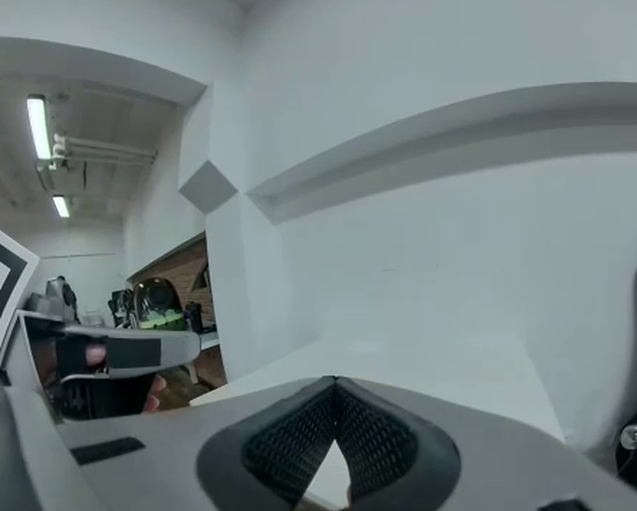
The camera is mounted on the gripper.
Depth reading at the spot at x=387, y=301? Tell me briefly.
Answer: Approximately 74.9 cm.
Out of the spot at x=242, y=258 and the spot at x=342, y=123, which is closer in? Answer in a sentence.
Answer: The nearer one is the spot at x=342, y=123.
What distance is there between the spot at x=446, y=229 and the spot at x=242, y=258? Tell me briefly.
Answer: Somewhere around 83.7 cm.
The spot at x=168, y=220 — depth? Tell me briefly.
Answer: Looks like 185.4 cm.
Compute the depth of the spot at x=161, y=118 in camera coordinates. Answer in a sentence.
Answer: Its depth is about 215.8 cm.
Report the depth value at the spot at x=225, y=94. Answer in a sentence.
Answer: It's 95.5 cm away.
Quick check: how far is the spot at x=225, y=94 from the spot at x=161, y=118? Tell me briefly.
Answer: Approximately 204.9 cm.
